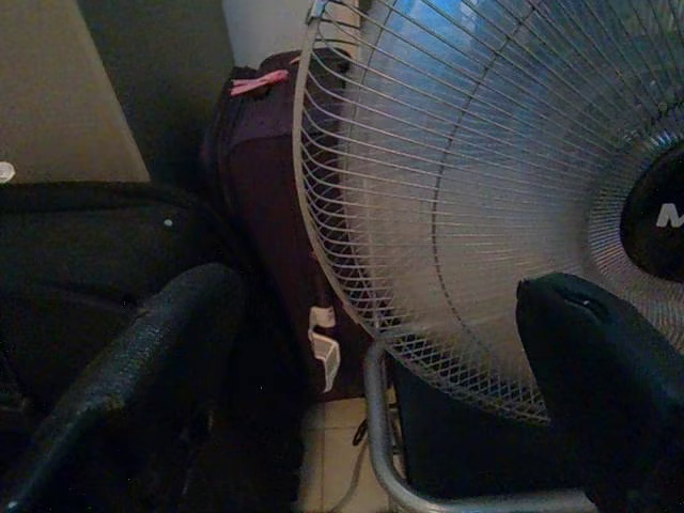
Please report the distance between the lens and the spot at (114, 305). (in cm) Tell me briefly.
37.2 cm from the camera.

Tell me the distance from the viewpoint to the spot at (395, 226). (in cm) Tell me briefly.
About 27.9 cm from the camera.

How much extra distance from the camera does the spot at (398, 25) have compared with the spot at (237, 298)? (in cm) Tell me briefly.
11.4 cm.

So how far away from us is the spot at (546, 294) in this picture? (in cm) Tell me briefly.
Approximately 8.8 cm.

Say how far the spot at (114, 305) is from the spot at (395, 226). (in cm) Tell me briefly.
Estimated: 25.5 cm.

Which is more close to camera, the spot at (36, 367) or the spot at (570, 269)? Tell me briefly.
Closer: the spot at (570, 269)

